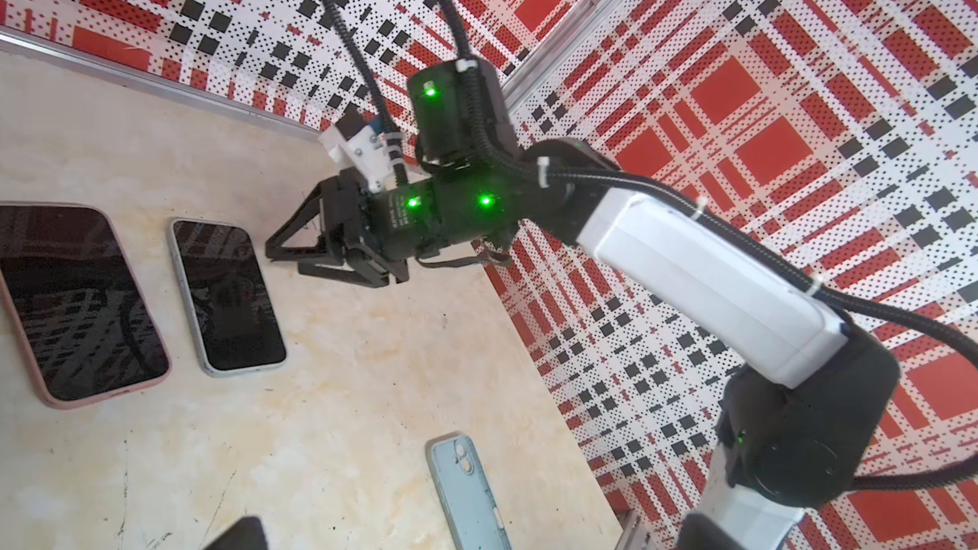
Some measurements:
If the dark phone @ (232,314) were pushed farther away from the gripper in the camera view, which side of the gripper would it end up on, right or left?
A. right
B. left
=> B. left
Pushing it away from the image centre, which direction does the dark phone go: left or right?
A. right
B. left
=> B. left
